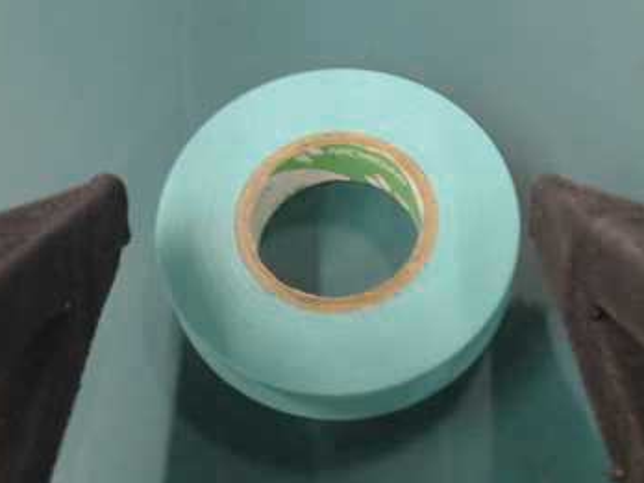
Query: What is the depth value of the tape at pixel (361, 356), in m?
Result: ~0.164 m.
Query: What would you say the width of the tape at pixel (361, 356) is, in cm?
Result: ~5.2 cm.
